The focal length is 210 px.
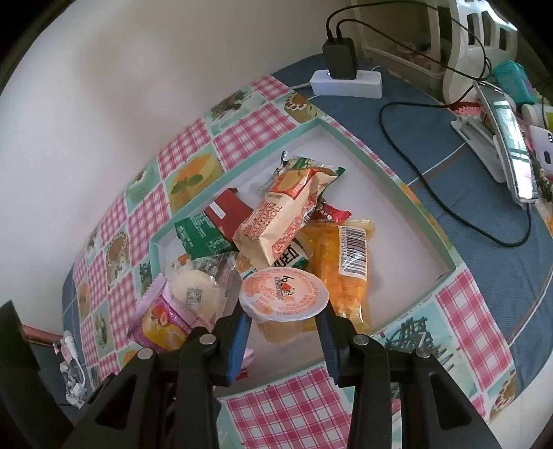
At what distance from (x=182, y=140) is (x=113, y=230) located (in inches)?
9.94

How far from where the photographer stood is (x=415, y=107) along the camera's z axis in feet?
0.701

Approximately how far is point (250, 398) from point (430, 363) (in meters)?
0.190

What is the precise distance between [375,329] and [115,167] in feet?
1.870

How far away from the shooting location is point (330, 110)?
26.1cm

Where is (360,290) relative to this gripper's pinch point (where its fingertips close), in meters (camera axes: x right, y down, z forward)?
(0.052, -0.005, 0.003)

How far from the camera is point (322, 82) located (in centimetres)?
25.5

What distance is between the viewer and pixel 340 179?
0.713ft

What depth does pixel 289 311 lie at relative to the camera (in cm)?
9.5

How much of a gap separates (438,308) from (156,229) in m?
0.393

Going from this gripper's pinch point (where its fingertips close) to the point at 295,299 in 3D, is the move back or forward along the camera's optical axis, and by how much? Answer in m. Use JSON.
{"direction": "back", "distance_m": 0.027}

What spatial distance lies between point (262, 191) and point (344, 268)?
0.148 metres

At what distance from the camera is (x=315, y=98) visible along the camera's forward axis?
0.281 meters

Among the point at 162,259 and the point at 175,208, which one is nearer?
the point at 162,259

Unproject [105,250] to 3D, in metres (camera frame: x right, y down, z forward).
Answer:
(-0.399, 0.015, 0.366)

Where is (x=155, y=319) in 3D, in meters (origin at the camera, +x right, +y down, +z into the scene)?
(-0.087, 0.053, 0.123)

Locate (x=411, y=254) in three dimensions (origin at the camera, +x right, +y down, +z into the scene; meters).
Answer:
(0.120, 0.010, 0.168)

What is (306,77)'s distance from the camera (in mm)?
310

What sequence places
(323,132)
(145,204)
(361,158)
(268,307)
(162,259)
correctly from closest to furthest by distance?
1. (268,307)
2. (361,158)
3. (323,132)
4. (162,259)
5. (145,204)

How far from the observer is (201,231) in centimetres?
22.1

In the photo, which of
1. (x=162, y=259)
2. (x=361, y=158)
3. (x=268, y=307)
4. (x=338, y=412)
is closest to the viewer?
(x=268, y=307)

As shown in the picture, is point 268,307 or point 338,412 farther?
point 338,412

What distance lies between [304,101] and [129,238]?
400 millimetres

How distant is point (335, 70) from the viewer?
0.746 ft

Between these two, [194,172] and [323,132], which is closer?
[323,132]

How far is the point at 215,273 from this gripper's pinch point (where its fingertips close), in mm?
82

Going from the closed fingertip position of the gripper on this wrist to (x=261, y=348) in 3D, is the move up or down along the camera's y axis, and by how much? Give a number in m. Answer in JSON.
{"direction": "down", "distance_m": 0.067}
